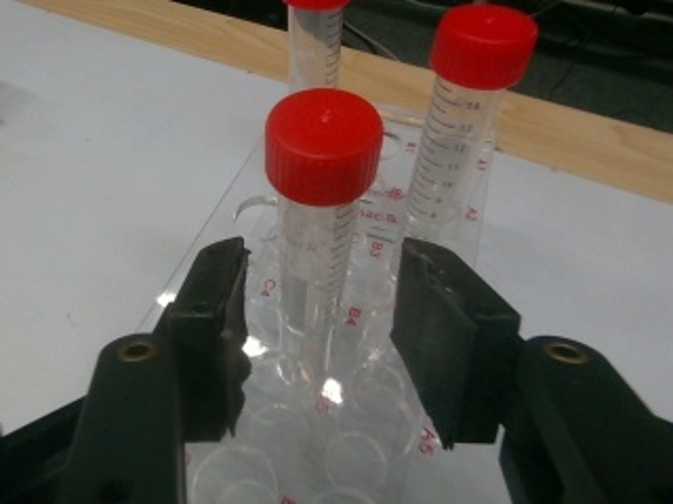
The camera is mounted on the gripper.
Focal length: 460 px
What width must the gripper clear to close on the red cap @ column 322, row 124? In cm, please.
approx. 1.9 cm
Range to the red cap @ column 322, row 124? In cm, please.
approx. 7.8 cm
